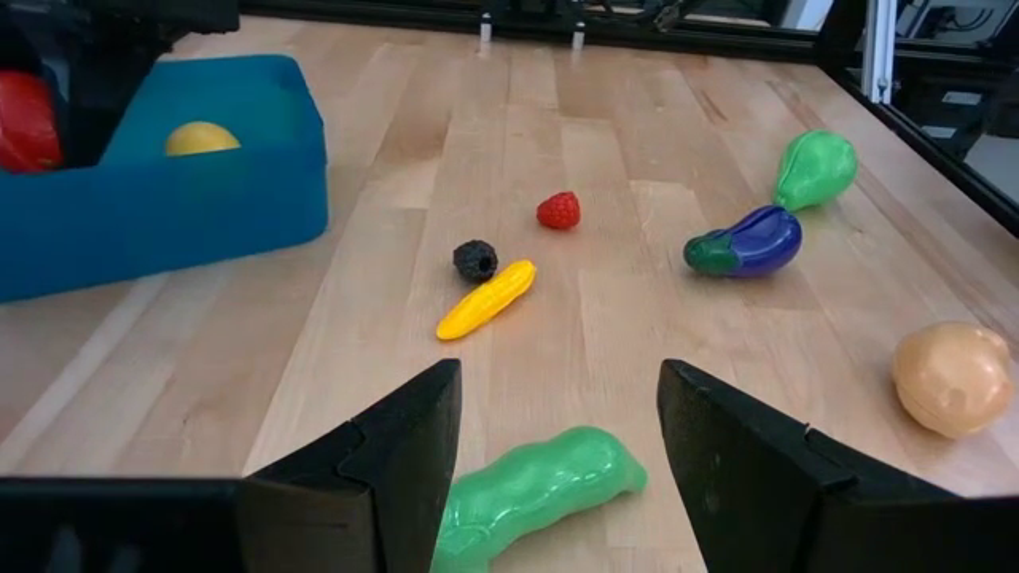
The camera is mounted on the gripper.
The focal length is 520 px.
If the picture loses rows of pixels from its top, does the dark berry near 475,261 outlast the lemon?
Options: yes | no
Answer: yes
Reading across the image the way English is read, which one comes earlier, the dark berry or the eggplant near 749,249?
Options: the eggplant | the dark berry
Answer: the dark berry
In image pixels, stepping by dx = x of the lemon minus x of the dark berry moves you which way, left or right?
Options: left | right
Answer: left
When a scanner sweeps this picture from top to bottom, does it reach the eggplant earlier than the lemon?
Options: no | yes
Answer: no
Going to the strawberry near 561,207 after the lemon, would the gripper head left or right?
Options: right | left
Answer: right
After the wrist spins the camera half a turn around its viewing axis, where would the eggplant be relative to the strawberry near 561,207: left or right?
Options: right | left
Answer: left
